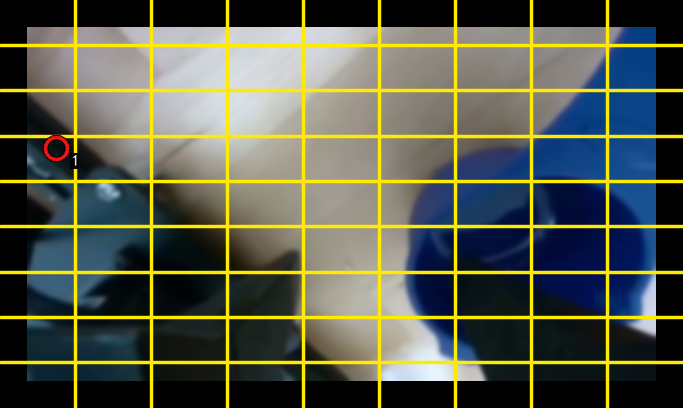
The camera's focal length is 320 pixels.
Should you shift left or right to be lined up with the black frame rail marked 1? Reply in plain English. Left, judging by the image.
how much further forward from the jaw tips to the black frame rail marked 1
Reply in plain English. Something like 4.3 cm.
